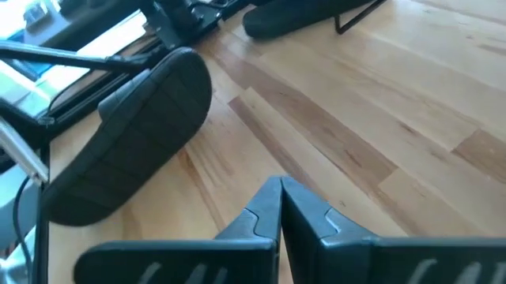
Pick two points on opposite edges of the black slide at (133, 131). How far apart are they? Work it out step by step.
Physical size ~ 25.2 cm
Edges: (48, 215), (204, 62)
Apparent size = sqrt((204 - 48)**2 + (215 - 62)**2) = 219 px
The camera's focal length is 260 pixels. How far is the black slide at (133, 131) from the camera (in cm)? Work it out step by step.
Distance = focal length * physical size / apparent size = 260 * 25.2 / 219 = 29.9 cm
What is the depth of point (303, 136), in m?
0.313
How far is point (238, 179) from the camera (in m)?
0.309
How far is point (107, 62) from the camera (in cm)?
48.6
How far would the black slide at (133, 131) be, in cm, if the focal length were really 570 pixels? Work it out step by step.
Distance = focal length * physical size / apparent size = 570 * 25.2 / 219 = 65.6 cm
